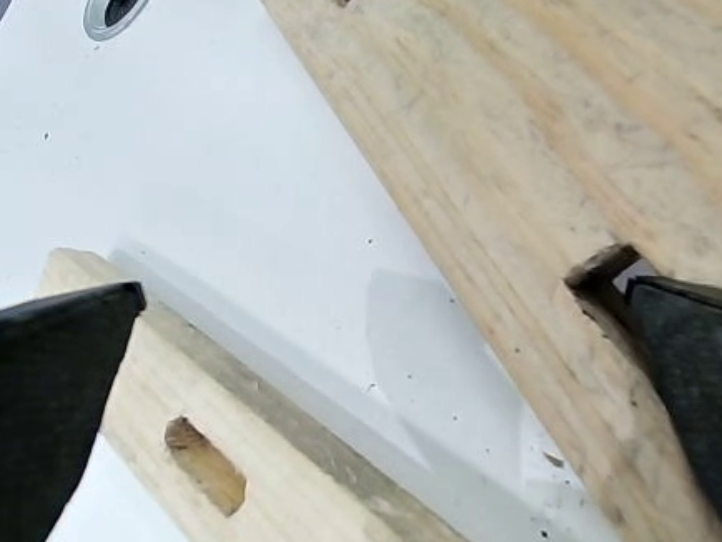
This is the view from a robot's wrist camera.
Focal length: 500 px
Input: How far does the board at pixel (674, 82) sit from the loose leg at pixel (308, 527) in millimeters? Roughly is fine.
Output: 121 millimetres
Input: How far is the loose leg at pixel (308, 527) from me, looking through this camera in millimeters? Roughly is fine.
Output: 110 millimetres
Input: How far from pixel (506, 531) is pixel (676, 190) in millimeters? Roughly is fine.
Output: 76 millimetres
Input: is the board at pixel (674, 82) further away than 50 millimetres from cam
Output: Yes
Input: Could you check if pixel (506, 531) is closer to the camera than 200 millimetres?
Output: Yes
